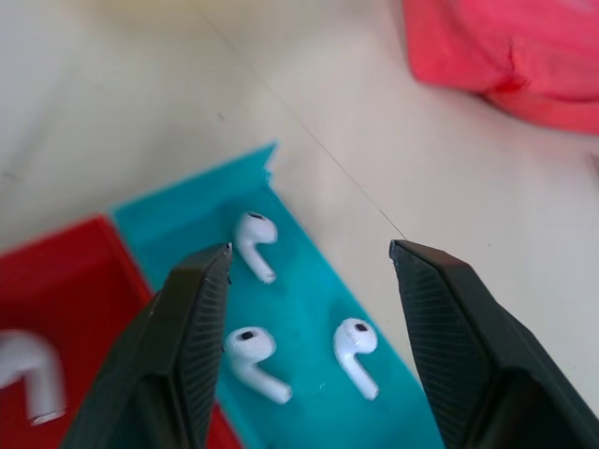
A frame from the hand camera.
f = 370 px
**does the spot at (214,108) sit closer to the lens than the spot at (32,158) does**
Nope.

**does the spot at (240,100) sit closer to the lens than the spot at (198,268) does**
Nope.

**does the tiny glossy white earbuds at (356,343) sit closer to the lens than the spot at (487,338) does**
Nope.

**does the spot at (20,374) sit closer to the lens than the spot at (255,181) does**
Yep.

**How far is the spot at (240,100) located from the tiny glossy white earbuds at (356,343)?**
6.8 inches.

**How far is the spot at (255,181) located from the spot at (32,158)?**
4.6 inches.

